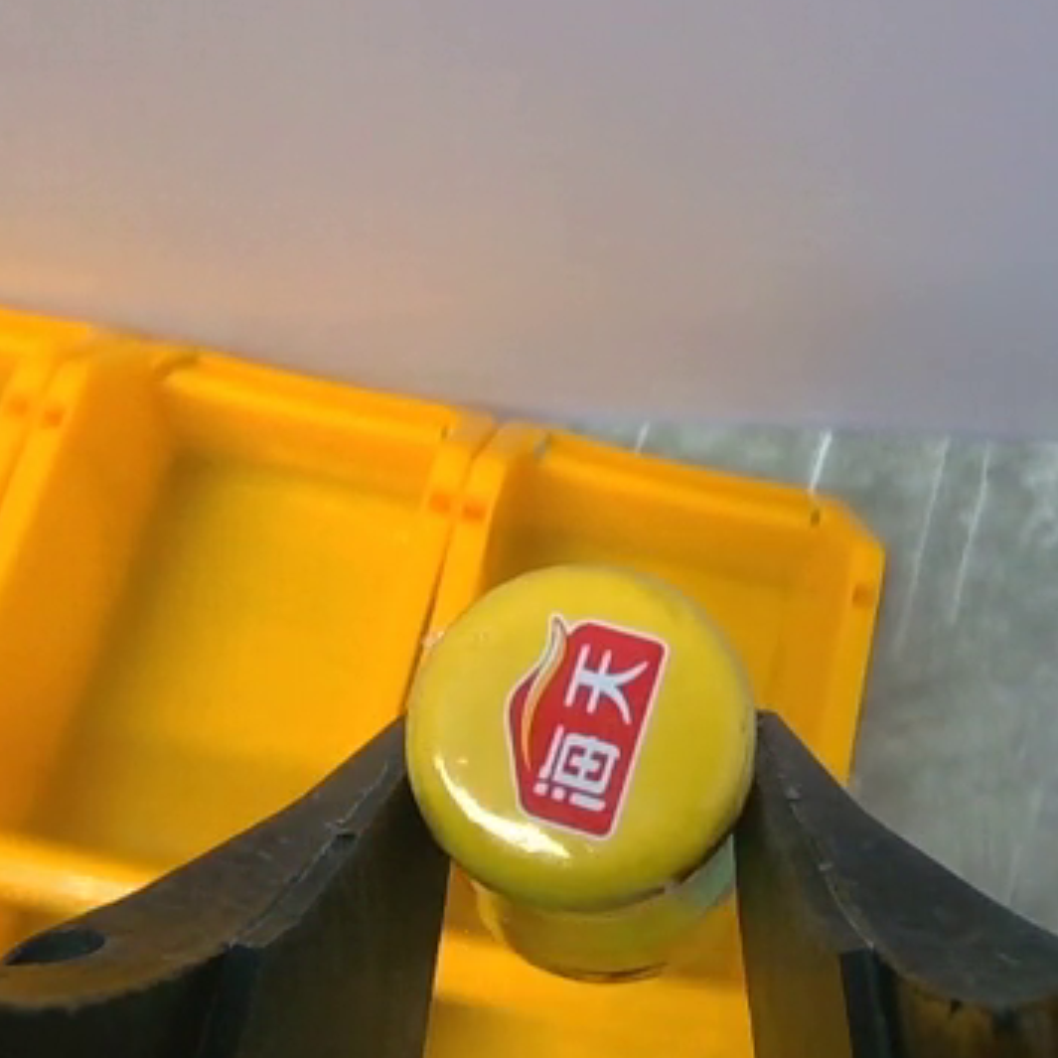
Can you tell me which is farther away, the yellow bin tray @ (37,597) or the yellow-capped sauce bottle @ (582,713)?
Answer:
The yellow bin tray.
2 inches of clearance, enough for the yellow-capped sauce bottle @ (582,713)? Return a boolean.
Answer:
True
